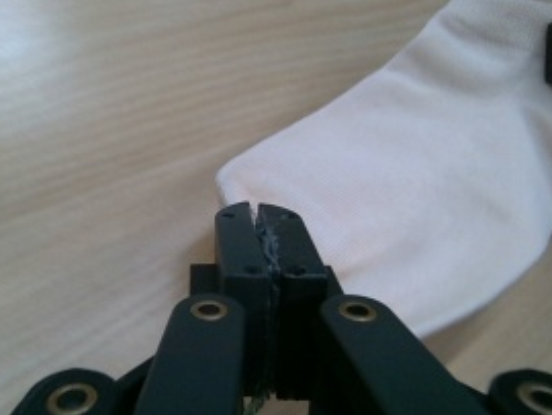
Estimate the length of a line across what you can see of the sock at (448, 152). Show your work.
Physical size ~ 8.7 cm
Edges: (385, 67), (531, 264)
Apparent size = sqrt((531 - 385)**2 + (264 - 67)**2) = 245 px
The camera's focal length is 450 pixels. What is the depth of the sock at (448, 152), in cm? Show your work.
Depth = focal length * physical size / apparent size = 450 * 8.7 / 245 = 16.0 cm
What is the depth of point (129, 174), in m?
0.152
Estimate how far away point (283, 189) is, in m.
0.141
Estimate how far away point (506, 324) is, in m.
0.159
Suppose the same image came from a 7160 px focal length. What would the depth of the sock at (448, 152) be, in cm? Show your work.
Depth = focal length * physical size / apparent size = 7160 * 8.7 / 245 = 254.3 cm
